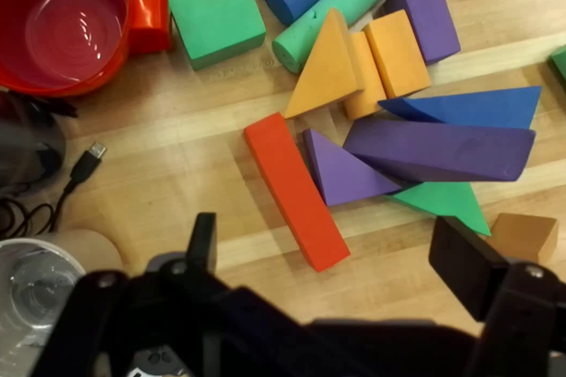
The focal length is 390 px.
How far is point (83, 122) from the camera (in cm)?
38.7
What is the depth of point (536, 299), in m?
0.09
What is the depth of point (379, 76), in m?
0.38
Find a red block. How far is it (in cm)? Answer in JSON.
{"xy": [296, 191], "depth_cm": 36.4}
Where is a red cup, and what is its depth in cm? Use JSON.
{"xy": [69, 40], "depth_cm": 37.6}
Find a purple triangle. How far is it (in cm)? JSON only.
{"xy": [352, 177], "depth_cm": 36.7}
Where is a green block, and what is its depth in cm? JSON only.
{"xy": [218, 26], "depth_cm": 35.7}
